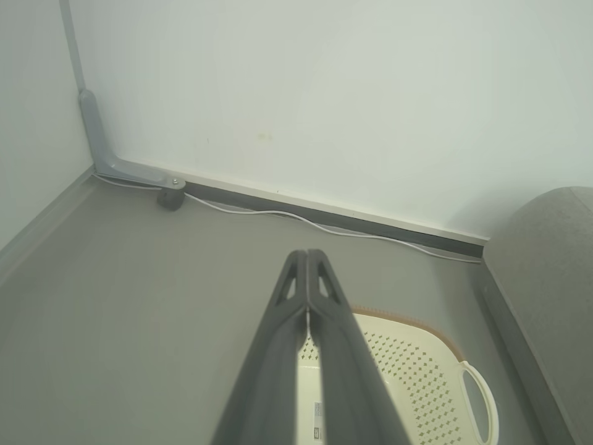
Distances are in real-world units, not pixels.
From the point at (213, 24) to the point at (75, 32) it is eleven inches.
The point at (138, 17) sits twenty-two inches from the camera.
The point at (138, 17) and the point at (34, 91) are nine inches apart.
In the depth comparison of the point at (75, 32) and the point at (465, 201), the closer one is the point at (75, 32).
